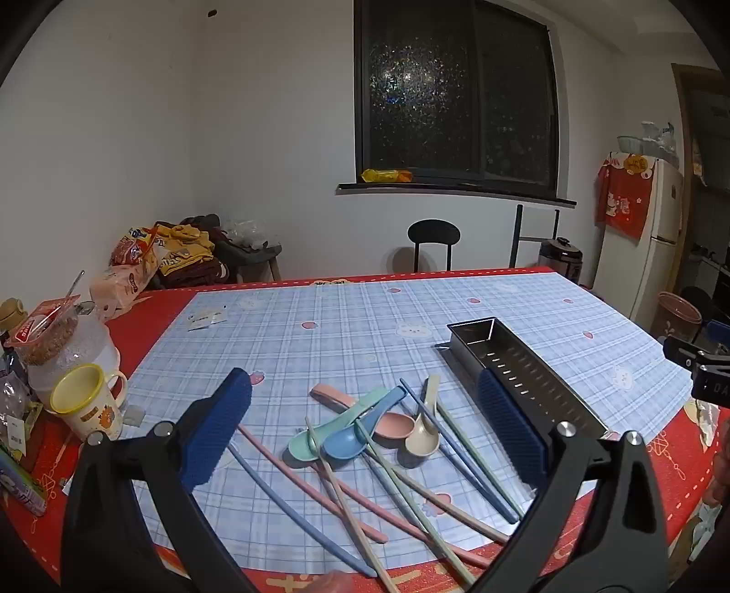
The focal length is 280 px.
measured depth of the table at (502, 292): 626mm
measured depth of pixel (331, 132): 1196mm
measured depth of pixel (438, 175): 1432mm
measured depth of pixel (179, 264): 765mm
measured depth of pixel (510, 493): 199mm
